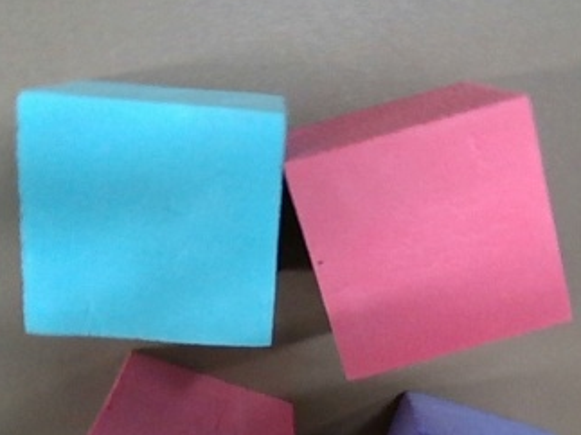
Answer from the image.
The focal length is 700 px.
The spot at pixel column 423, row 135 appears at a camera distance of 15.9 cm.
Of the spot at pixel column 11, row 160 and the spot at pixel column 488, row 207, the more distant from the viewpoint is the spot at pixel column 11, row 160.
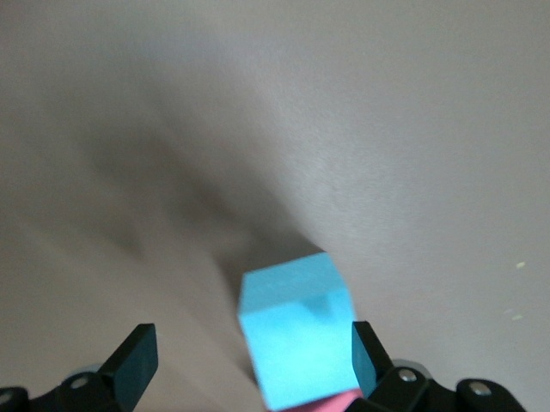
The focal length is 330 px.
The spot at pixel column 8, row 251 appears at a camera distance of 21.5 cm.
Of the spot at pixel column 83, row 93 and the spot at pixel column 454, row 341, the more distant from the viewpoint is the spot at pixel column 454, row 341.
